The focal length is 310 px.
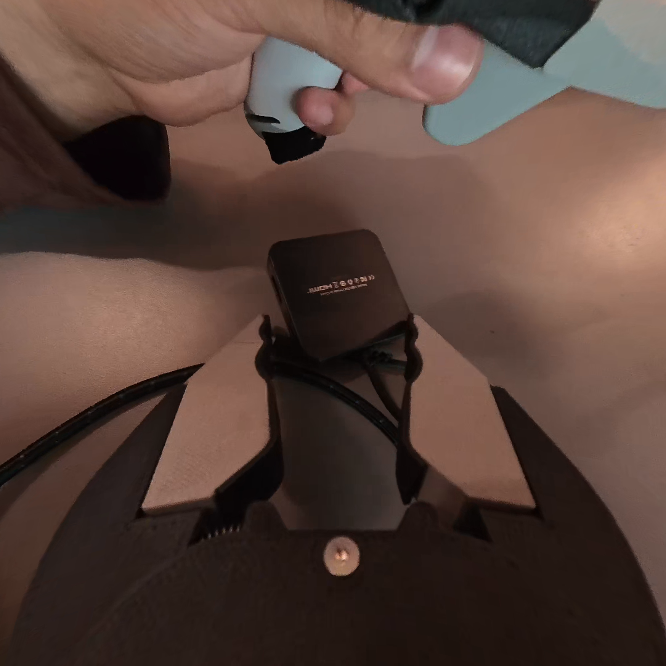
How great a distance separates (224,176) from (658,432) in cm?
28.4

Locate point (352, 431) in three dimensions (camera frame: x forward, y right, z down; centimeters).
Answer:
(15.0, 1.0, 5.0)

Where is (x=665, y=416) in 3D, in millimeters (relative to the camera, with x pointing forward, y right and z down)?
(167, 187, 48)

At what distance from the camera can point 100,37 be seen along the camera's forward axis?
8.9cm

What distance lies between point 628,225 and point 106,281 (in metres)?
0.317

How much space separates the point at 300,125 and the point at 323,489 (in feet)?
0.541

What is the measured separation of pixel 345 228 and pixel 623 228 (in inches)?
7.30

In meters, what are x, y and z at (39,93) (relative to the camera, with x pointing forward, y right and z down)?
(0.109, -0.098, -0.080)

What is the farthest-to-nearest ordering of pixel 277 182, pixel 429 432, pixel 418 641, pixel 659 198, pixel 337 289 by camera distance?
1. pixel 659 198
2. pixel 277 182
3. pixel 337 289
4. pixel 429 432
5. pixel 418 641

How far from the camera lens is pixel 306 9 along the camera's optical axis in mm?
73

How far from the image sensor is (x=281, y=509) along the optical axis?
137mm

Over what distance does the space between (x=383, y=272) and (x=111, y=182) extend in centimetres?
14.1

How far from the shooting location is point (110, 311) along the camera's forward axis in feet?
0.510

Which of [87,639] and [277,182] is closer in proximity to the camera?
[87,639]

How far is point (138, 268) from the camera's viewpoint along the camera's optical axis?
0.534 feet

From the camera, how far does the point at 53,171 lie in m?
0.125

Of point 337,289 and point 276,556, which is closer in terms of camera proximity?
point 276,556

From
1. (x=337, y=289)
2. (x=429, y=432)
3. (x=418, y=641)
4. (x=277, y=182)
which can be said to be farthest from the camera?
(x=277, y=182)

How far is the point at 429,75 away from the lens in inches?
3.13

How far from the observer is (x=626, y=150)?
8.68 inches

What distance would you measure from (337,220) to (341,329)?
0.077 m

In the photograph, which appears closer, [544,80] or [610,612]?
[610,612]

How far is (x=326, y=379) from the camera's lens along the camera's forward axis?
0.485 ft
